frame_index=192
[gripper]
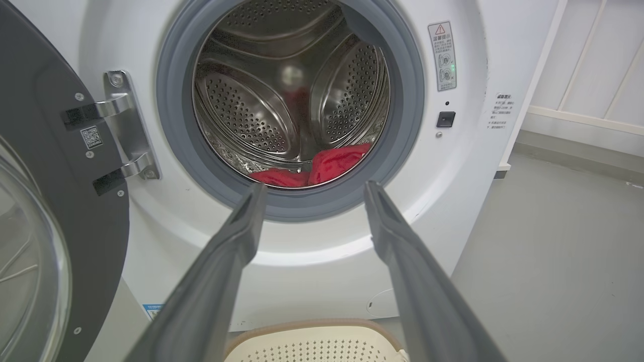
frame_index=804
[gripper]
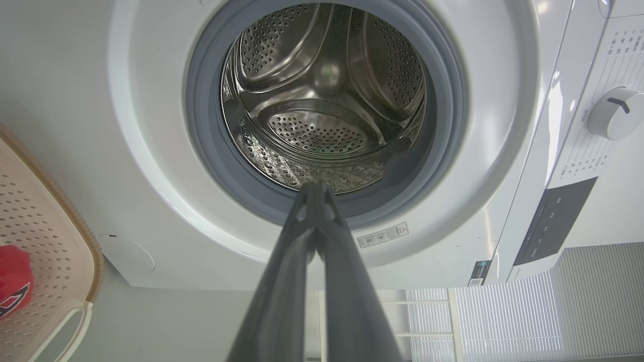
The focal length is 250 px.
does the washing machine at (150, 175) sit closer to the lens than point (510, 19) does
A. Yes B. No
B
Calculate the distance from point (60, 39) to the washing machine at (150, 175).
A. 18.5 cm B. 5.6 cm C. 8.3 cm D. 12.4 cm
A
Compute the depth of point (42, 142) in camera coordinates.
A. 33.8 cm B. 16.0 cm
A
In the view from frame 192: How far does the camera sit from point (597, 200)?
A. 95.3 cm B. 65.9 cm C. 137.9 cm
A
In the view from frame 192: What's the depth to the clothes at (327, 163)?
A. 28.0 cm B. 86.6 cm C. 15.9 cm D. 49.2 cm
D
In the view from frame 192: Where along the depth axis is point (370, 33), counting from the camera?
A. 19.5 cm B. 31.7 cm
B
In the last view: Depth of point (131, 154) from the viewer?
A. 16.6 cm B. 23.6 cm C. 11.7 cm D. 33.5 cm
D
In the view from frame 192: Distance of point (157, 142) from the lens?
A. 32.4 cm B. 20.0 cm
A
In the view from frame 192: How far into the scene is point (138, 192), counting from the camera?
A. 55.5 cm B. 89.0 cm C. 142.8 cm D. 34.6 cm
D
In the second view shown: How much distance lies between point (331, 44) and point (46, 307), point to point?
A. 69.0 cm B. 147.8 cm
A
